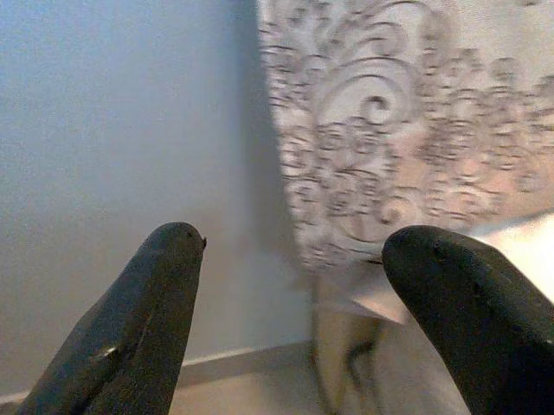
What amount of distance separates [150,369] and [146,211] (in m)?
0.490

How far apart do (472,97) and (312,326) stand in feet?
2.105

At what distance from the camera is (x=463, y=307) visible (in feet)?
0.238

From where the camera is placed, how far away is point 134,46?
39.1cm

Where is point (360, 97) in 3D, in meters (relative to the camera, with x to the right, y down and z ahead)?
(0.064, -0.082, 0.269)

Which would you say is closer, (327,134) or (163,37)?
(327,134)

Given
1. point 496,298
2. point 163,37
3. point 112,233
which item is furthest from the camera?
point 112,233

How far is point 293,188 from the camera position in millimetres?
288

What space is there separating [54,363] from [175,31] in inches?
15.93

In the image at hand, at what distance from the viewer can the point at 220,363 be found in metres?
0.824

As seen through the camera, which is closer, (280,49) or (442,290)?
(442,290)

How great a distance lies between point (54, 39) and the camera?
1.225ft

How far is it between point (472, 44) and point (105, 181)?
449mm

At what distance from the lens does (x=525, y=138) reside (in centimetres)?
29.9

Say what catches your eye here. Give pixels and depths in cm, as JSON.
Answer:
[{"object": "grey patterned cloth", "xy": [407, 130], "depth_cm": 27.7}]

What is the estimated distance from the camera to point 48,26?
0.366m

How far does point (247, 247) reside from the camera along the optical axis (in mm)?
602

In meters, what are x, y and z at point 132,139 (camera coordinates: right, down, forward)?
(-0.185, -0.085, 0.454)
